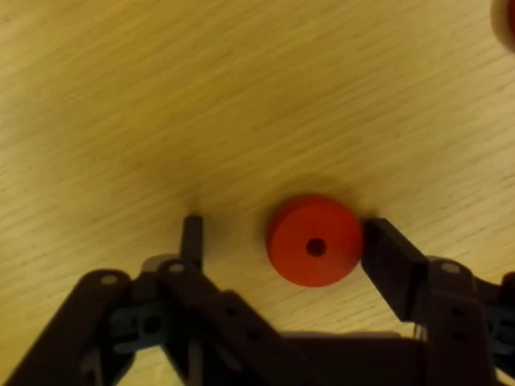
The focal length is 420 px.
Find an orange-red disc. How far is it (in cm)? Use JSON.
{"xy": [314, 226], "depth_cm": 15.5}
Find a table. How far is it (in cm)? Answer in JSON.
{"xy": [13, 116], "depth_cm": 15.1}
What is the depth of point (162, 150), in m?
0.156
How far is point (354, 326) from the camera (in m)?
0.182
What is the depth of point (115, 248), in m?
0.168
